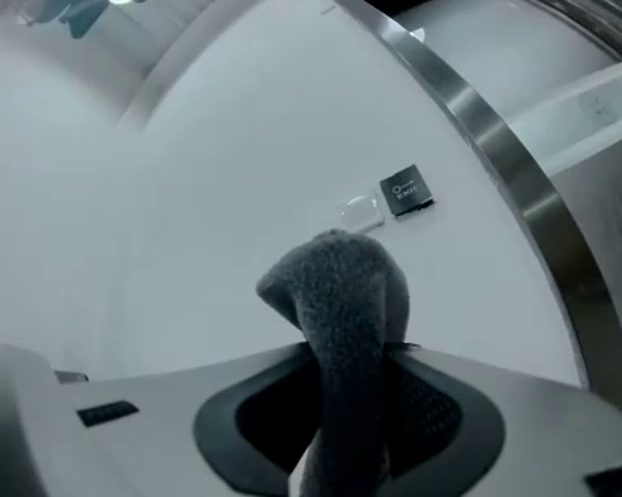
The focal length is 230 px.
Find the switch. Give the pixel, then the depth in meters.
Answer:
[363,212], 0.504 meters

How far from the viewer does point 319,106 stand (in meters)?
0.690

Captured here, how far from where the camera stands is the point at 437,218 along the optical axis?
40.3 centimetres

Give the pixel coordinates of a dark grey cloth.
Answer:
[346, 337]

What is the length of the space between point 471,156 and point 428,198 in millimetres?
142

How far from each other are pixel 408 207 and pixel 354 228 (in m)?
0.131

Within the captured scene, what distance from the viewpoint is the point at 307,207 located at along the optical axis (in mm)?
609

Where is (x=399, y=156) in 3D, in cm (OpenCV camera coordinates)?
(20.5, -21.8, 48.1)

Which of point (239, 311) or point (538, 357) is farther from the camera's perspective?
point (239, 311)

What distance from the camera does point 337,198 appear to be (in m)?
0.558

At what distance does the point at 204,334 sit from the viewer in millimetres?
741

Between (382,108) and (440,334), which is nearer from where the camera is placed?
(440,334)

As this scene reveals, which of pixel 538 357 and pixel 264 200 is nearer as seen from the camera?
pixel 538 357

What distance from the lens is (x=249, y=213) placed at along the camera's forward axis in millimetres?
735

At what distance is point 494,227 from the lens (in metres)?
0.330

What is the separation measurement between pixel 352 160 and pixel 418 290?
0.366m

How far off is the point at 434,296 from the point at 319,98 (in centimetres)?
72.5

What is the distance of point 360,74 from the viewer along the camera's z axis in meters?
0.626

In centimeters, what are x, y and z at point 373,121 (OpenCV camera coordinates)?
(16.4, -34.9, 54.9)
